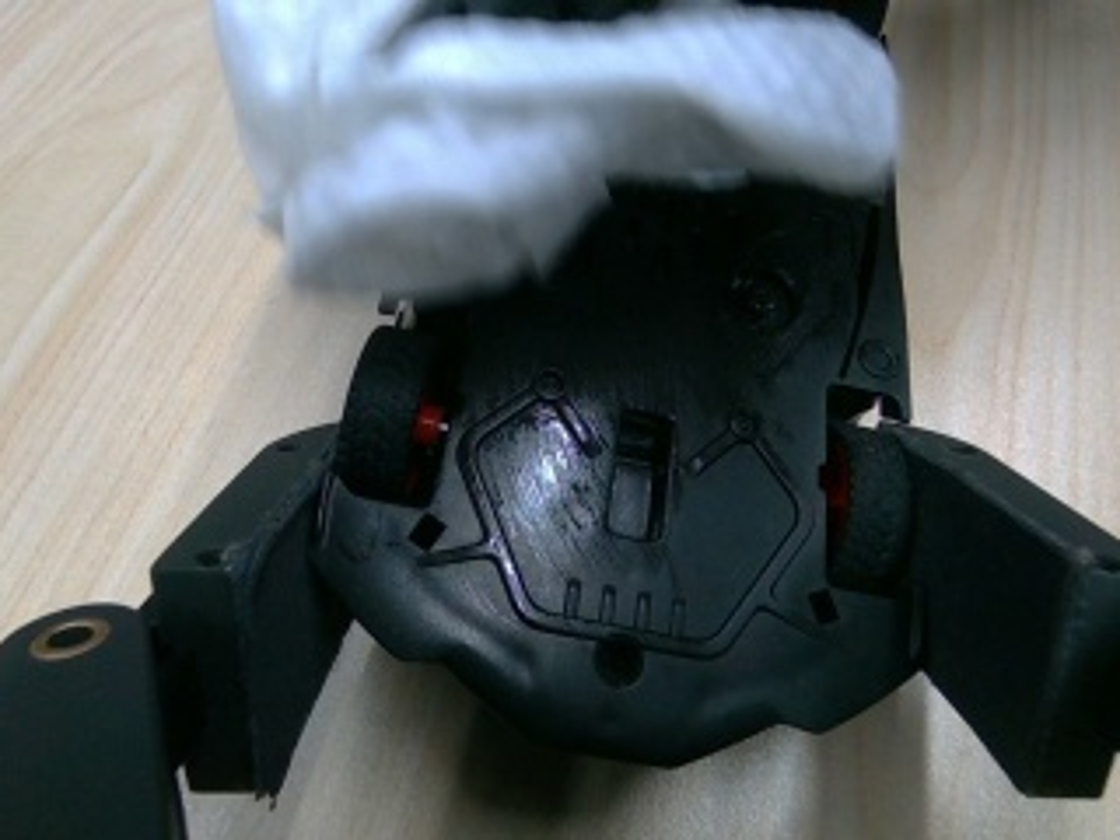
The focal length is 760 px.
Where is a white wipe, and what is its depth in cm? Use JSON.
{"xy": [540, 120], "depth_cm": 6.5}
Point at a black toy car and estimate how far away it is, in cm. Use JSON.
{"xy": [628, 526], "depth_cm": 7.6}
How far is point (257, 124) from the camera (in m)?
0.08
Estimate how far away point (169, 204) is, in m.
0.16
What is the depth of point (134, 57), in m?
0.18
